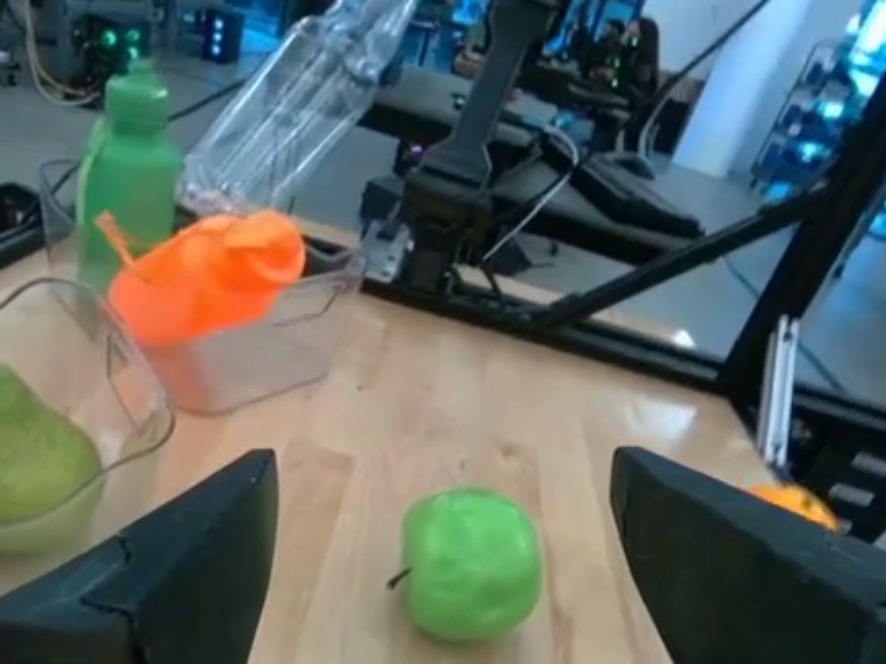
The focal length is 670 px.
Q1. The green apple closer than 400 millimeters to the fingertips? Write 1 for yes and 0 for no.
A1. 1

